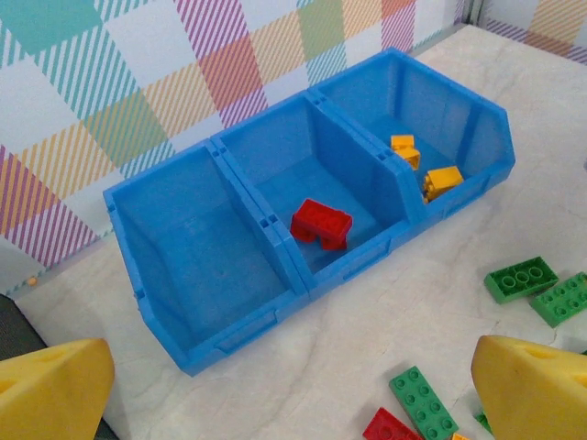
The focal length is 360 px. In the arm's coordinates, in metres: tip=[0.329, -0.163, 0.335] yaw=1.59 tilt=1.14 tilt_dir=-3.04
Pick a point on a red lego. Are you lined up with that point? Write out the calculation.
Red lego: pixel (315, 219)
Going straight down, the gripper lands: below the image
Error right in the image ≈ -0.009 m
Error up in the image ≈ 0.248 m
Image right, in the arm's axes = (cos(yaw), sin(yaw)) = (cos(1.59), sin(1.59)) = (-0.019, 1.000)
Image up, in the arm's axes = (-sin(yaw), cos(yaw)) = (-1.000, -0.019)
Move = error right × image right + error up × image up = -0.009 × (-0.019, 1.000) + 0.248 × (-1.000, -0.019) = (-0.248, -0.014) m
New position = tip + move = (0.329, -0.163) + (-0.248, -0.014) = (0.081, -0.177) m
Distance to move = √((-0.248)² + (-0.014)²) = 0.248 m
Lined up (within 0.02 m)? 0.248 ≥ 0.02, so no
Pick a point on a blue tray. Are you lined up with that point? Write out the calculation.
Blue tray: pixel (218, 269)
Going straight down, the gripper lands: below the image
Error right in the image ≈ -0.146 m
Error up in the image ≈ 0.221 m
Image right, in the arm's axes = (cos(yaw), sin(yaw)) = (cos(1.59), sin(1.59)) = (-0.019, 1.000)
Image up, in the arm's axes = (-sin(yaw), cos(yaw)) = (-1.000, -0.019)
Move = error right × image right + error up × image up = -0.146 × (-0.019, 1.000) + 0.221 × (-1.000, -0.019) = (-0.218, -0.150) m
New position = tip + move = (0.329, -0.163) + (-0.218, -0.150) = (0.111, -0.313) m
Distance to move = √((-0.218)² + (-0.150)²) = 0.265 m
Lined up (within 0.02 m)? 0.265 ≥ 0.02, so no
